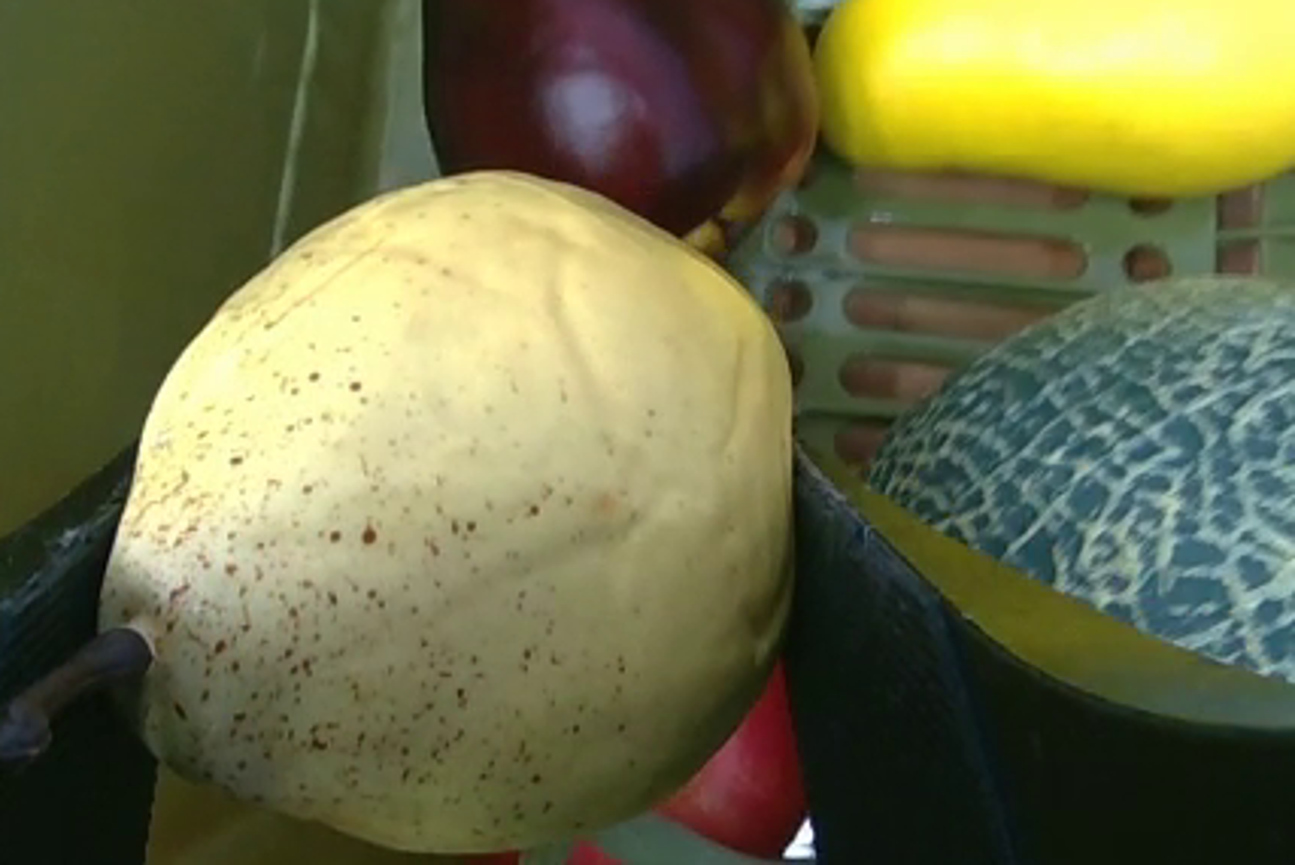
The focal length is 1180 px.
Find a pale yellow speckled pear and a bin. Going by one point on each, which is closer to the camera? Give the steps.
Pale yellow speckled pear: pixel (459, 508), depth: about 9.9 cm
Bin: pixel (22, 147), depth: about 15.3 cm
Depths: 9.9 < 15.3
Closer to the camera: pale yellow speckled pear
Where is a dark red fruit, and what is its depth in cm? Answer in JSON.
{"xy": [598, 53], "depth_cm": 20.9}
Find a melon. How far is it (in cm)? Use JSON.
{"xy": [1235, 478], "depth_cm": 13.9}
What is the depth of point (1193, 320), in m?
0.16
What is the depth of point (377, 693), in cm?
9.8
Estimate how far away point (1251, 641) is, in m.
0.13
